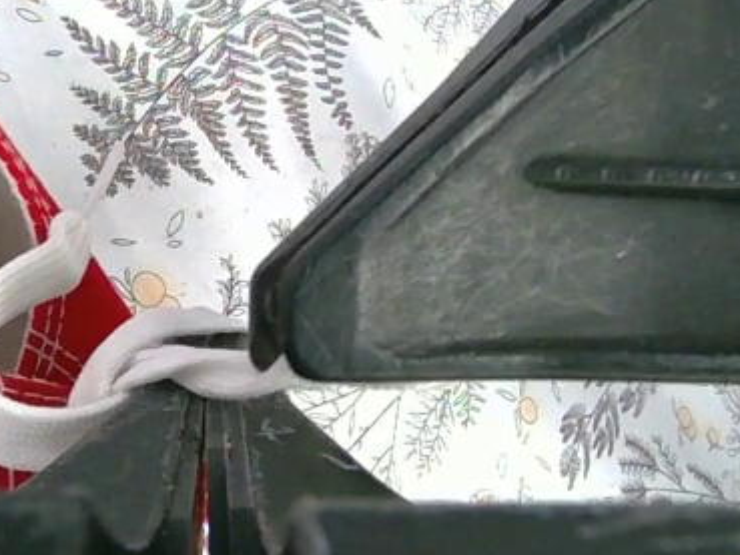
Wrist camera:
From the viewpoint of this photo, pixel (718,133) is 11.3 cm away.
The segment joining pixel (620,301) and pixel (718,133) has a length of 2.5 cm.
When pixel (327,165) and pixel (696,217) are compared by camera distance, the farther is pixel (327,165).
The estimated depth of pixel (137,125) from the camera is 23.3 cm.
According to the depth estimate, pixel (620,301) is 10.9 cm from the camera.
